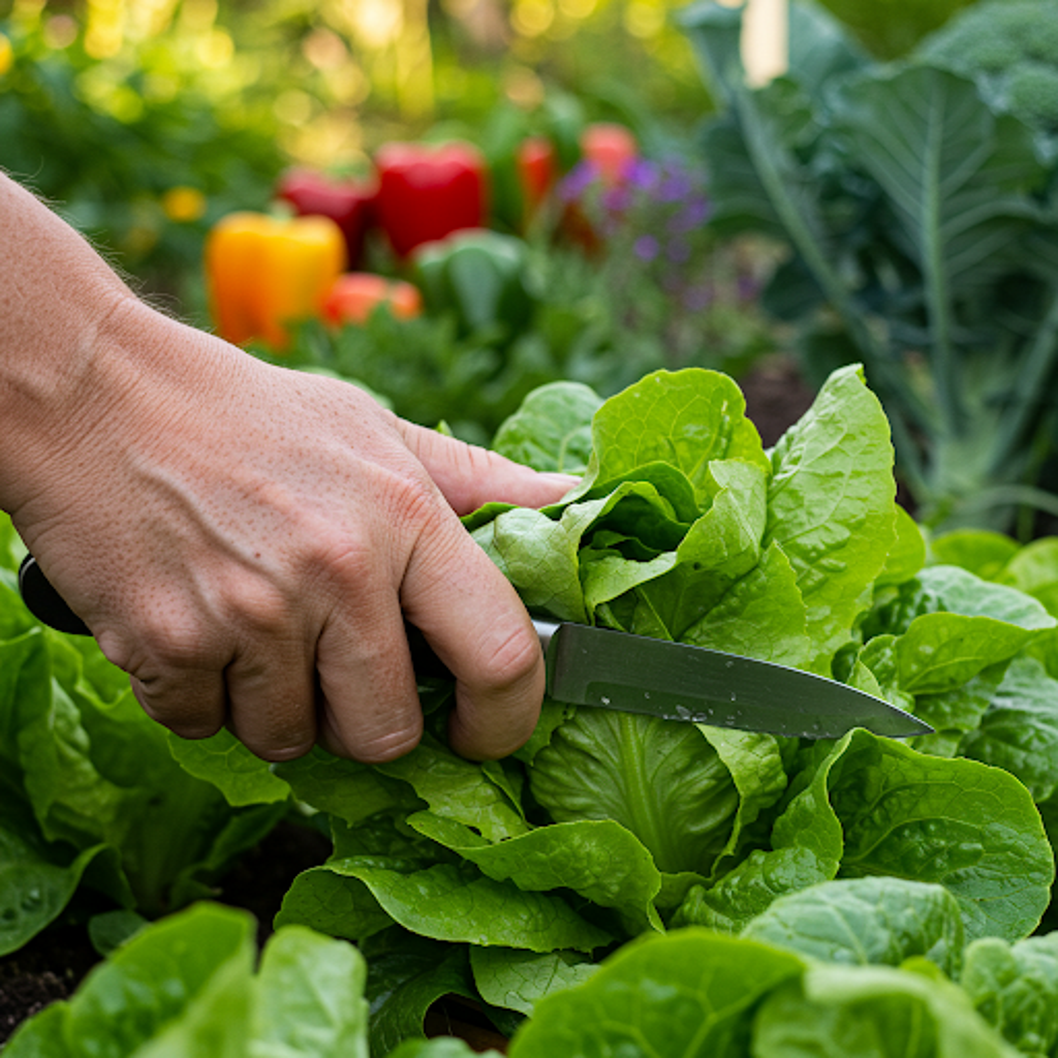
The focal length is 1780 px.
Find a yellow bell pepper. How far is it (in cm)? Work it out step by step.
Pixel: (269, 273)
Edge pixels: (213, 317), (335, 224)
Size in pixels = sqrt((335 - 213)^2 + (317 - 224)^2) = 153 px
True size: about 8.3 cm
Distance from the camera = focal length * true size / size in pixels = 1780 * 8.3 / 153 = 96.6 cm
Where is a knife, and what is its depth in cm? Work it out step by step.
Pixel: (639, 680)
Edge pixels: (19, 587), (930, 730)
Size in pixels = sqrt((930 - 19)^2 + (730 - 587)^2) = 922 px
True size: about 23.1 cm
Distance from the camera = focal length * true size / size in pixels = 1780 * 23.1 / 922 = 44.6 cm
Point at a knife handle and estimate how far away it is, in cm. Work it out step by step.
Pixel: (73, 625)
Edge pixels: (23, 596), (544, 649)
Size in pixels = sqrt((544 - 23)^2 + (649 - 596)^2) = 524 px
True size: about 13.3 cm
Distance from the camera = focal length * true size / size in pixels = 1780 * 13.3 / 524 = 45.2 cm
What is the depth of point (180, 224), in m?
1.137
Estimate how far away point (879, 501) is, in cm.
45.7
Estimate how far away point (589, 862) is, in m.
0.442
